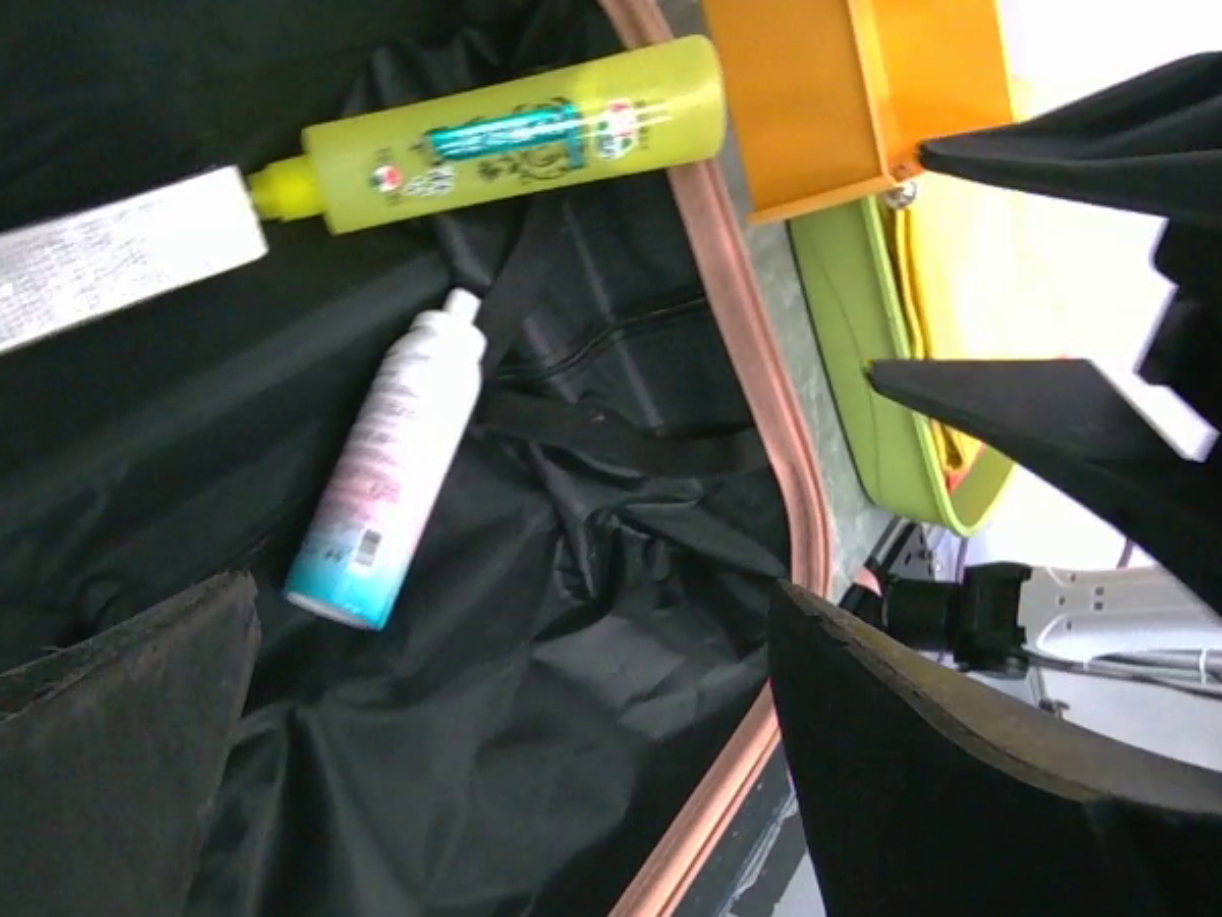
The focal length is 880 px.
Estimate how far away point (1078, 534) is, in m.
0.935
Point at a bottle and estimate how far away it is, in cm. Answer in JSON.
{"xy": [614, 117], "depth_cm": 35.2}
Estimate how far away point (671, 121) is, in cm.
35.8
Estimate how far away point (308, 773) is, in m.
0.348
